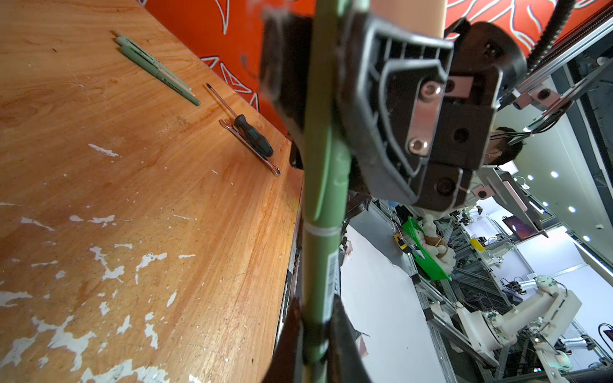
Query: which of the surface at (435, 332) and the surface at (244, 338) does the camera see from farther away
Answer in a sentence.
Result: I'd go with the surface at (435, 332).
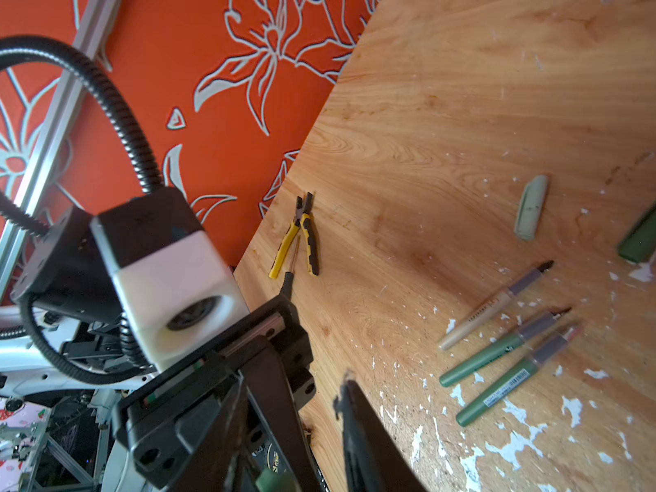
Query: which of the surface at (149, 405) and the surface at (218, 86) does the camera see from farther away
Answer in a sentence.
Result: I'd go with the surface at (218, 86).
